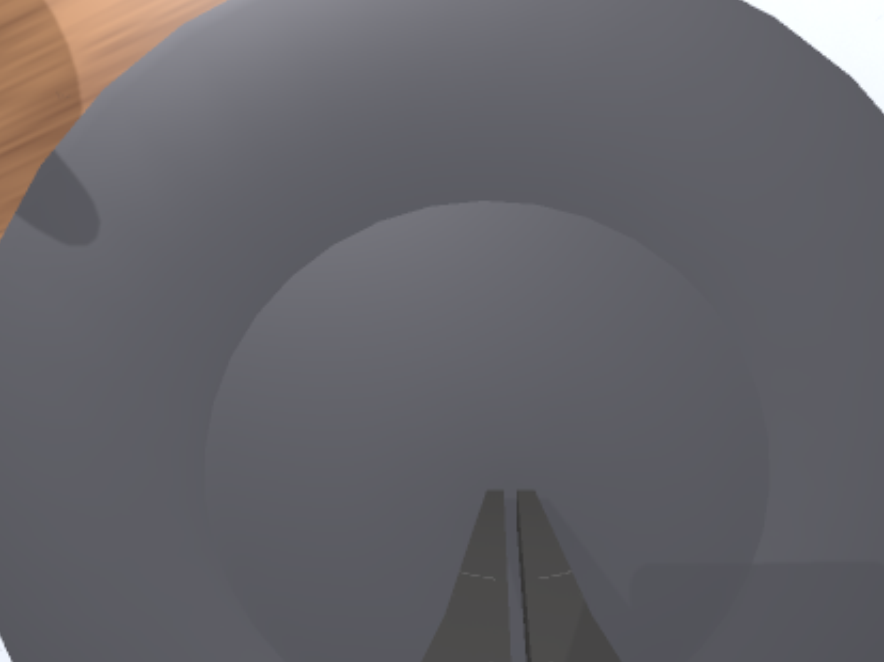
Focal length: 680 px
Q1. Camera view: the plate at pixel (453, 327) left or right of the gripper?
A1. left

Q2. Is point (564, 308) positioned to the left or right of the gripper in this frame?
A2. right

Q3. How far forward along the tool axis does point (671, 131) sit relative to the gripper's fingertips, in cm? Roughly is fine.
A3. 2 centimetres

Q4. Find: distance between gripper tips and point (701, 186). Use cm. Roughly is fine.
A4. 9 centimetres

Q5. Say whether I should move up or down, in my camera's view, to point at the plate.
A5. up

Q6. From this vantage point, how far off is the plate, in cm? Roughly is fine.
A6. 17 centimetres

Q7. Compute the x-y correction (gripper frame, no approach) needed to point the gripper at point (671, 131). Use cm. Roughly is fine.
A7. right: 4 centimetres and up: 8 centimetres

